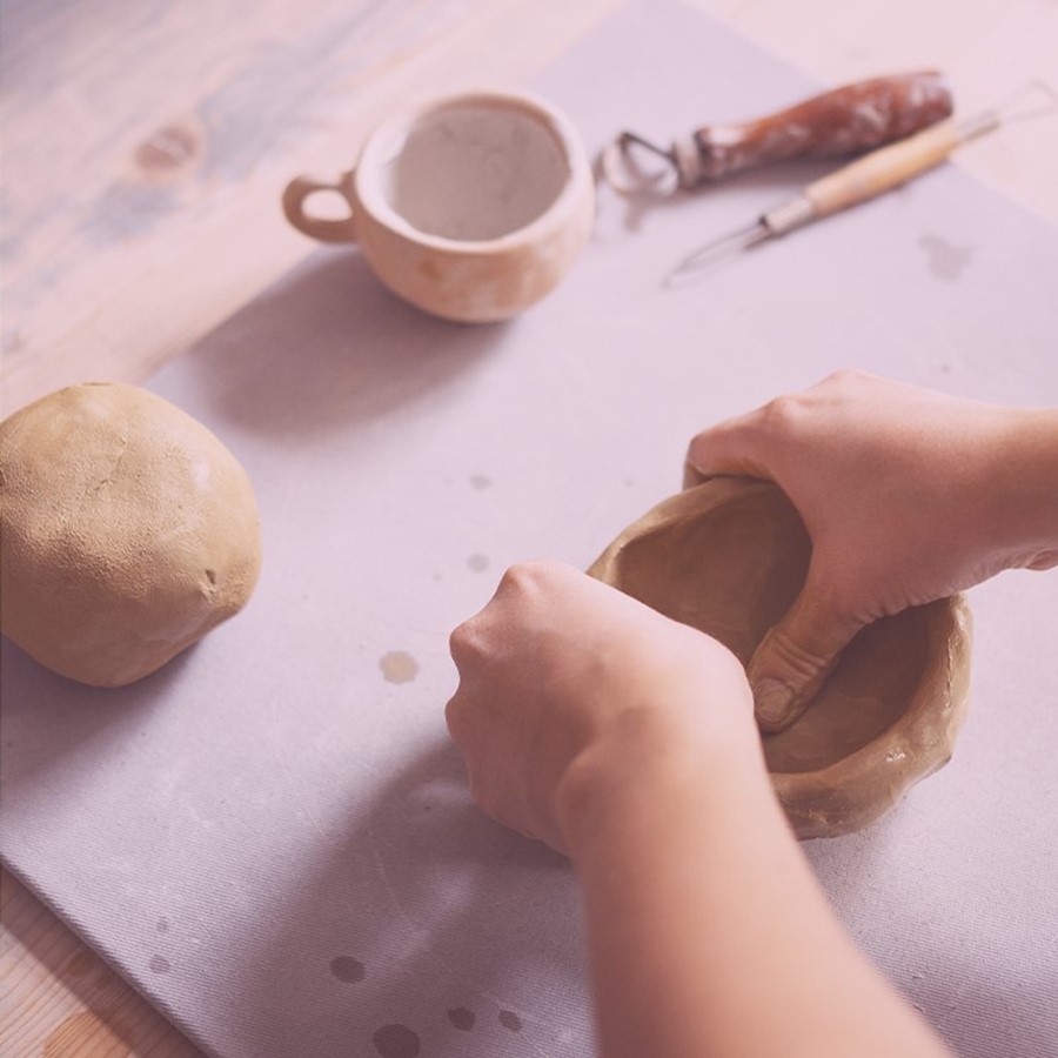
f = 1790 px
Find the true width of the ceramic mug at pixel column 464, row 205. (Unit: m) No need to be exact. about 0.13 meters
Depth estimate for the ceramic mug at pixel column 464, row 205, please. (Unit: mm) about 803 millimeters
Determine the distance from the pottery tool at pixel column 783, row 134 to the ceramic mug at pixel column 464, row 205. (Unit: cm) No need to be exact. about 15 centimeters
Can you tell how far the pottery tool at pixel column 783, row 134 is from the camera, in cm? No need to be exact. about 82 centimeters
